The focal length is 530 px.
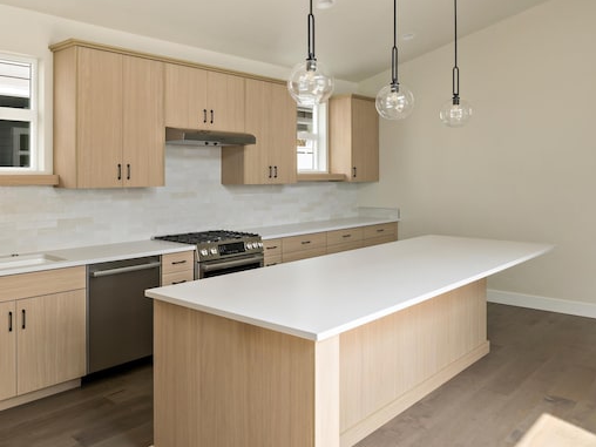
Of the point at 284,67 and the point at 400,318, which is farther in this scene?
the point at 284,67

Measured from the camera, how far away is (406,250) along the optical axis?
391 cm

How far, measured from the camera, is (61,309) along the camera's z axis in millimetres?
3416

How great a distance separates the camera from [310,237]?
17.8ft

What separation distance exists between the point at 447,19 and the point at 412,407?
3.91m

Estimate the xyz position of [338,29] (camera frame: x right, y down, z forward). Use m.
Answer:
(0.39, -1.84, 5.08)

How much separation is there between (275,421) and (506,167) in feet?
15.1

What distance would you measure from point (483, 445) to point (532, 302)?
3.33 meters

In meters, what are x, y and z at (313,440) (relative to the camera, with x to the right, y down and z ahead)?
(0.06, 0.81, 1.98)

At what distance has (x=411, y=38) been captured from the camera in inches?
223

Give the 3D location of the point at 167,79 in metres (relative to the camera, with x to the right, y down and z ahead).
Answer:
(-1.05, -1.15, 4.26)

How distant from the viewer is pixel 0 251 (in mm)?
3681

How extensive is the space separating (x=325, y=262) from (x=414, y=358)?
82 centimetres

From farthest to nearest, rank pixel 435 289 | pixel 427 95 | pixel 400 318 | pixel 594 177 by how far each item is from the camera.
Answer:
pixel 427 95 > pixel 594 177 > pixel 400 318 > pixel 435 289

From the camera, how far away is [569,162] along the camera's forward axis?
535 cm

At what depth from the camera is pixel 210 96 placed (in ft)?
15.1

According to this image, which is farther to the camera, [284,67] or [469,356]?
[284,67]

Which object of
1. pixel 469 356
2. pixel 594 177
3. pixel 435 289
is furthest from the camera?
pixel 594 177

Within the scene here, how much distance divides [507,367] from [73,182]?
11.3 ft

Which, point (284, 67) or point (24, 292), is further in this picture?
point (284, 67)

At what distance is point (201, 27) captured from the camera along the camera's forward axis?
450 cm

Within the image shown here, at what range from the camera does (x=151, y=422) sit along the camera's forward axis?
3.07 meters

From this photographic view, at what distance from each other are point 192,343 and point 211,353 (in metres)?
0.13
